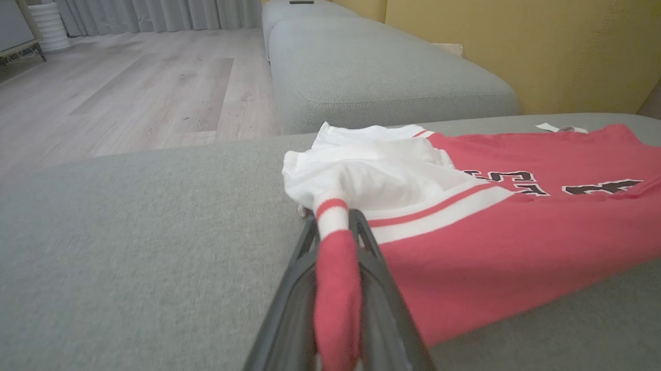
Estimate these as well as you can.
I'd like the distance from the camera to the point at 231,296.
a) 16.5 centimeters
b) 31.0 centimeters
=> a)
What's the distance from my viewpoint to the point at 244,62?
a) 100.7 centimeters
b) 142.3 centimeters
c) 201.1 centimeters
d) 284.2 centimeters
=> c)
Depth order question: does the point at 197,267 come after the point at 513,354 going away from the camera?
a) No
b) Yes
=> b)
what is distance of the point at 426,35 to the camera
a) 107.9 centimeters
b) 52.1 centimeters
=> a)
